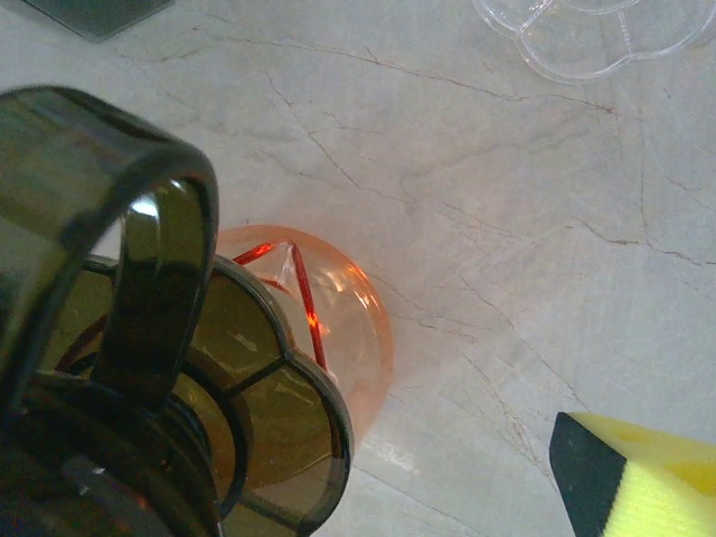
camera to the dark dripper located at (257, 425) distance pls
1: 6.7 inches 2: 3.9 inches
2
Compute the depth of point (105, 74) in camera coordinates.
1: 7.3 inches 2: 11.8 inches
1
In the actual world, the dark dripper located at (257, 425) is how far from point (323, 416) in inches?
0.6 inches.
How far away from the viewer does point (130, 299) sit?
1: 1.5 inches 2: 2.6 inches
2
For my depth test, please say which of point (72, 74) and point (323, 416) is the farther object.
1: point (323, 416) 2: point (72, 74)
2
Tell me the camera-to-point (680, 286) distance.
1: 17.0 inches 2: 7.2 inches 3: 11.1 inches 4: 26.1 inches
2
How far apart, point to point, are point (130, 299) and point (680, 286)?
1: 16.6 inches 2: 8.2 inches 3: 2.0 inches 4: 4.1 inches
2
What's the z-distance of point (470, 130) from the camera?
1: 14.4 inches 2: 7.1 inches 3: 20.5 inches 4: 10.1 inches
2
